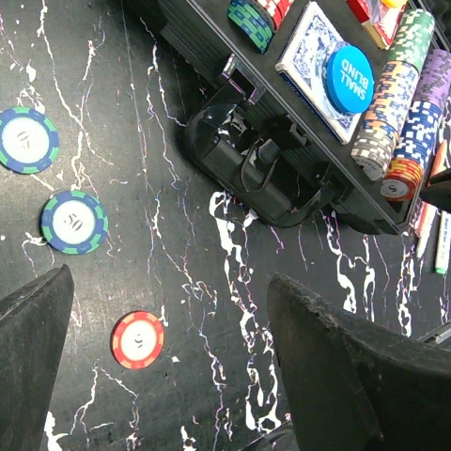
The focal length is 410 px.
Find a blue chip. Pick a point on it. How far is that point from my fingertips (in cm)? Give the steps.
Where the fingertips would meet: at (166, 278), depth ≈ 14.9 cm
Blue chip: at (350, 75), depth ≈ 29.8 cm
Ahead = object depth - fingertip depth = 29.8 - 14.9 = 14.9 cm
Right of the fingertips ≈ 13.4 cm
Down from the fingertips ≈ -13.1 cm
Straight-line distance = sqrt(ahead^2 + right^2 + down^2) = sqrt(14.9^2 + 13.4^2 + (-13.1)^2) = 23.9 cm
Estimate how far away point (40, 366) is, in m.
0.115
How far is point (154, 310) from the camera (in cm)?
29.3
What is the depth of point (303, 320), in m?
0.108
